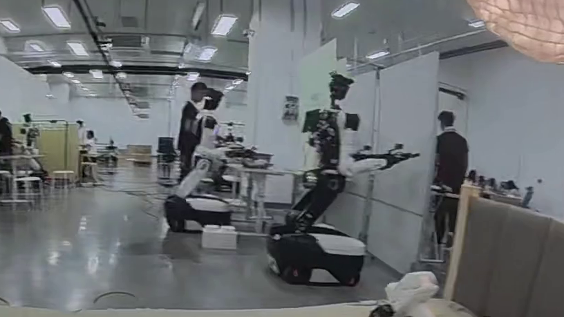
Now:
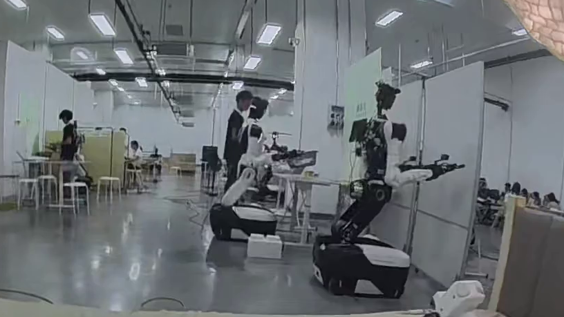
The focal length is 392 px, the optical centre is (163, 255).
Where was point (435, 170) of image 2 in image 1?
[389, 159]
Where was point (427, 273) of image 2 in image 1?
[383, 261]
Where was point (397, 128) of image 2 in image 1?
[351, 118]
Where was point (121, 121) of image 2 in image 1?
[76, 113]
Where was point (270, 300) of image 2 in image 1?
[226, 291]
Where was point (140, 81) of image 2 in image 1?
[95, 73]
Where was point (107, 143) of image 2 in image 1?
[61, 136]
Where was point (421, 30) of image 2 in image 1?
[376, 21]
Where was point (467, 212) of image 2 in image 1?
[422, 200]
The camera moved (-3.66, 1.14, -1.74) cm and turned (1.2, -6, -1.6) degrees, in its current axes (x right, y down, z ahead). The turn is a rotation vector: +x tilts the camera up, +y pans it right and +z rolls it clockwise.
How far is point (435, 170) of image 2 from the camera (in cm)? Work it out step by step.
In image 1: (389, 159)
Lens distortion: too large to triangulate
Depth by eye: about 221.4 cm
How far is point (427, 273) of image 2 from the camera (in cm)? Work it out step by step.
In image 1: (383, 261)
Lens distortion: too large to triangulate
Depth by eye: about 287.6 cm
